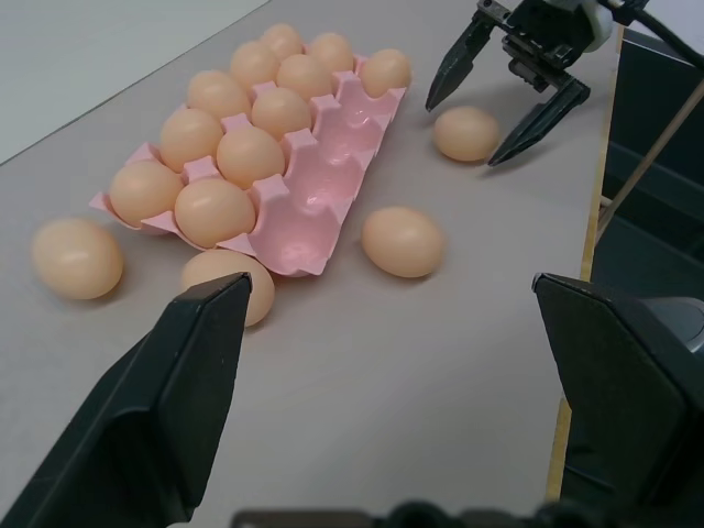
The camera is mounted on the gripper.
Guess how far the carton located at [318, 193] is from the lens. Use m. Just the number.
0.271
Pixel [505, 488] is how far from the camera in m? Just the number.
0.184
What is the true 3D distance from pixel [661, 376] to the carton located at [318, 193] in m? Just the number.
0.228
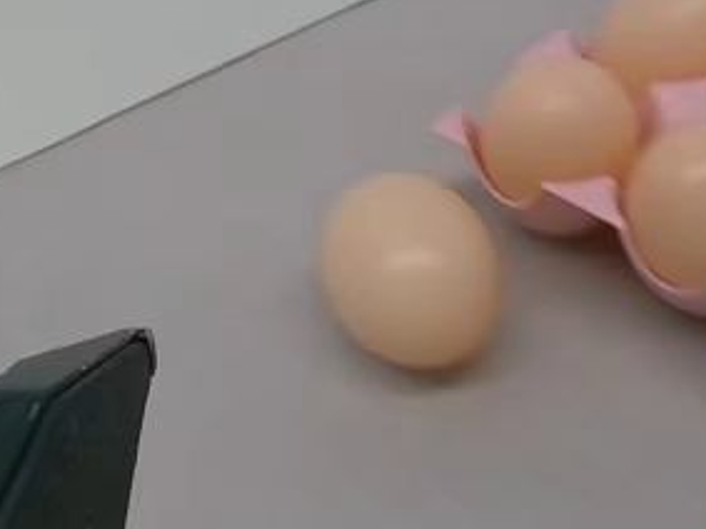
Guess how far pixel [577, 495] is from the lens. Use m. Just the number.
0.188
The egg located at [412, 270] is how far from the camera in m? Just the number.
0.201
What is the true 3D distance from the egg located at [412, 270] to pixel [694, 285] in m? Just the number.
0.058
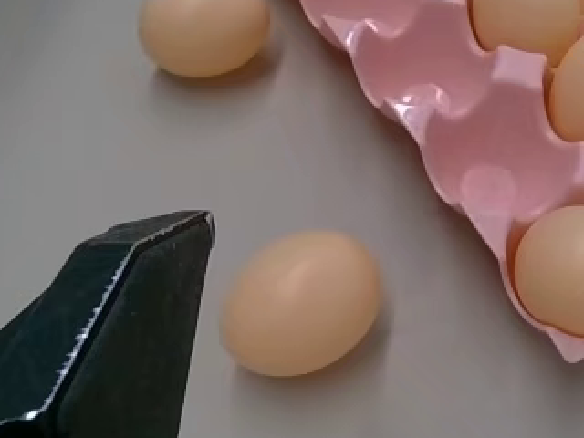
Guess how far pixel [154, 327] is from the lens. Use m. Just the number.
0.078
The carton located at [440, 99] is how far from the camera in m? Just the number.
0.248
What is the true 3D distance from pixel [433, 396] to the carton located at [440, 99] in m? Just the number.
0.101
